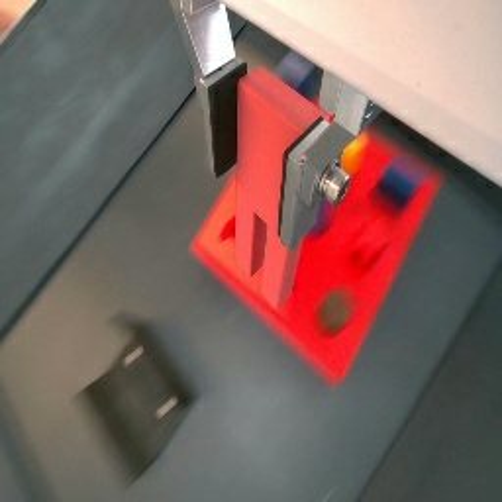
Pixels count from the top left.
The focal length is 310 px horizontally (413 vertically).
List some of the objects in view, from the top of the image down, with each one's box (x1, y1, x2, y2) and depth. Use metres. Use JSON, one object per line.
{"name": "blue block", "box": [276, 51, 318, 100], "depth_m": 0.352}
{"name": "black plastic part", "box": [208, 63, 247, 176], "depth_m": 0.132}
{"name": "red board", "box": [192, 73, 441, 382], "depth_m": 0.333}
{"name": "blue block", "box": [378, 159, 426, 208], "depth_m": 0.343}
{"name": "brown round object", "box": [318, 290, 353, 335], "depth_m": 0.323}
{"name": "black plastic part", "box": [84, 322, 190, 478], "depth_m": 0.429}

